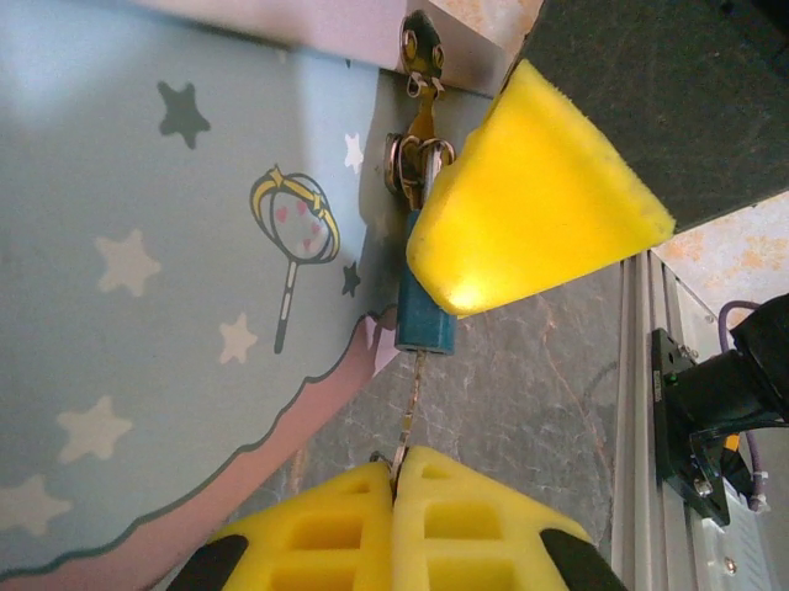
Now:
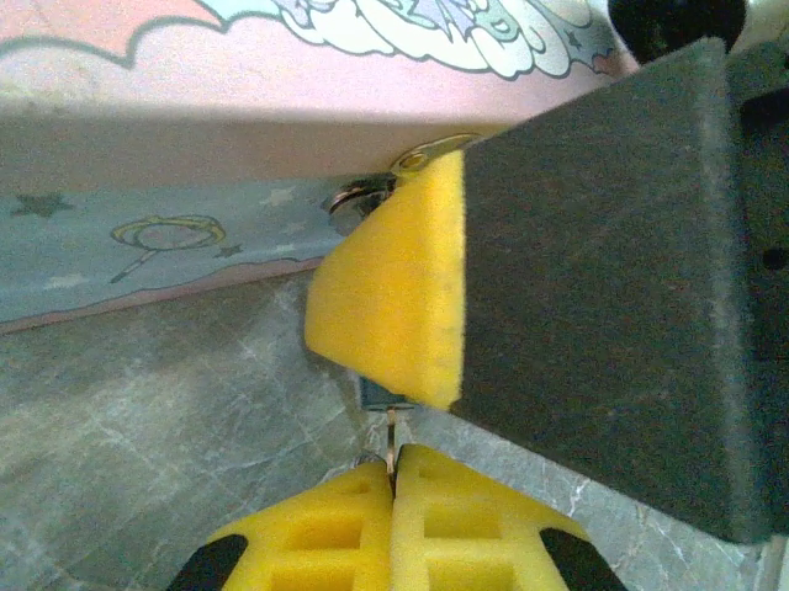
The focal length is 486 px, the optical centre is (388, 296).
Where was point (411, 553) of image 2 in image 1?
moved
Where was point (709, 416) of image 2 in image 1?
out of view
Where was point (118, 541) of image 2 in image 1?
out of view
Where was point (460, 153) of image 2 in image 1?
moved
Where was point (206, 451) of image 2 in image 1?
out of view
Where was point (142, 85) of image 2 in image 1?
out of view
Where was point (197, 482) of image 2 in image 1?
out of view
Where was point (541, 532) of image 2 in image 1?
on the gripper
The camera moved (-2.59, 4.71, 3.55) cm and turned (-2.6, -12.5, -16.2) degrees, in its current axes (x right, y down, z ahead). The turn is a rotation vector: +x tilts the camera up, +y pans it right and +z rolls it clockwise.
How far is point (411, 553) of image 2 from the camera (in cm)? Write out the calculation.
In image 1: it moved, so can't triangulate
Estimated depth: about 5.6 cm
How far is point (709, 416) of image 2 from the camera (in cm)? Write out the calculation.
In image 1: out of view, so can't triangulate
Estimated depth: about 4.8 cm
